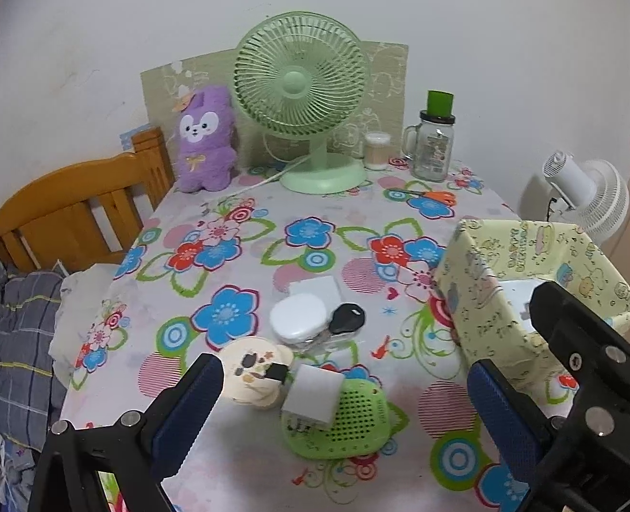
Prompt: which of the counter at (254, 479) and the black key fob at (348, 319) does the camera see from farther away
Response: The black key fob is the more distant one.

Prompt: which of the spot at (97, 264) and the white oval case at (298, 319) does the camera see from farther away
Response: The spot at (97, 264) is the more distant one.

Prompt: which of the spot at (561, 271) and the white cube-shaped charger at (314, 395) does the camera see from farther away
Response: The spot at (561, 271) is the more distant one.

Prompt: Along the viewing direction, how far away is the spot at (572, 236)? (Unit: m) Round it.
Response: The spot at (572, 236) sits about 0.27 meters away.

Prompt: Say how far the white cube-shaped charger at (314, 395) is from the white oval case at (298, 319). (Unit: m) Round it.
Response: 0.07 meters or so.

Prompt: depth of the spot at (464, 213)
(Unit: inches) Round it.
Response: Looks like 18 inches.

